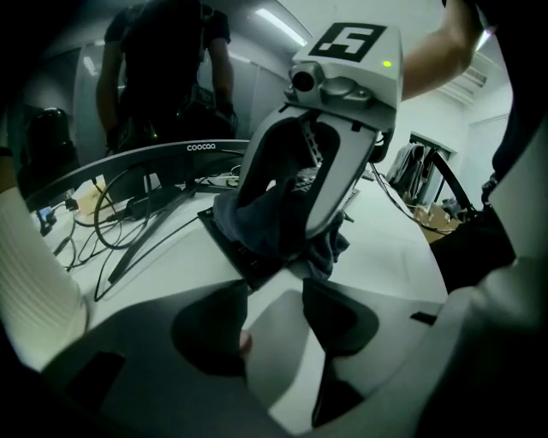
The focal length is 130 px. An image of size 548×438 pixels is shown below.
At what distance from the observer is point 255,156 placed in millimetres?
126

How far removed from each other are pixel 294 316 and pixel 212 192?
260 mm

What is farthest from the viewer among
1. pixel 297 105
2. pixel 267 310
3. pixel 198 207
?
pixel 198 207

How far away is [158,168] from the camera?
0.771 feet

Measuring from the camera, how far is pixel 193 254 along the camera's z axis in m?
0.13

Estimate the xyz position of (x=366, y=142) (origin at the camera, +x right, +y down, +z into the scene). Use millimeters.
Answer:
(76, -62, 84)

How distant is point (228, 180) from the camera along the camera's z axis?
0.36m

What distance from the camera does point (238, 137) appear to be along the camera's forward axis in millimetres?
203

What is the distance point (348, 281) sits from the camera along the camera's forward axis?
0.393 ft

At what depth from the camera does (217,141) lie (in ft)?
0.58

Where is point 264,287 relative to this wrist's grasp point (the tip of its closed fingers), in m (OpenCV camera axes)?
(-0.017, 0.011, 0.002)

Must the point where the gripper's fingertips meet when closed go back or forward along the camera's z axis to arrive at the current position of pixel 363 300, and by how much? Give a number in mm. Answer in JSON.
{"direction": "back", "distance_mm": 70}

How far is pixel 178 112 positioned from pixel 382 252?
356 mm

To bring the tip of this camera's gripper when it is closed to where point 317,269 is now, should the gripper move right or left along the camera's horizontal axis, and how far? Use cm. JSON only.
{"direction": "right", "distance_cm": 3.8}

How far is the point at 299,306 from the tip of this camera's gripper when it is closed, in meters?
0.03

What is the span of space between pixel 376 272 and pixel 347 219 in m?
0.13

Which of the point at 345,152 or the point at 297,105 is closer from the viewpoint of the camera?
the point at 345,152

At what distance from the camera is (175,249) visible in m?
0.13

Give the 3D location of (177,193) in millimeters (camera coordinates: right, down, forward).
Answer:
(-193, -48, 222)

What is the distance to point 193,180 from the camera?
0.780 ft

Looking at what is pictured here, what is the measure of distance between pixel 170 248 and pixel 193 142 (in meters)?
0.14

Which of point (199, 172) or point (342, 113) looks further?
point (199, 172)

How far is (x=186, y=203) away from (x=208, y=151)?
0.392 ft

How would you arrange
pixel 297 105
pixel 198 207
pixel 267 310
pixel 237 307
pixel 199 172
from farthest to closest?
pixel 199 172 > pixel 198 207 > pixel 297 105 > pixel 267 310 > pixel 237 307

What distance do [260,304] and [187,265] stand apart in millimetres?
87

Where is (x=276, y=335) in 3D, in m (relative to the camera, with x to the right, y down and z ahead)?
(0.002, 0.087, 0.075)
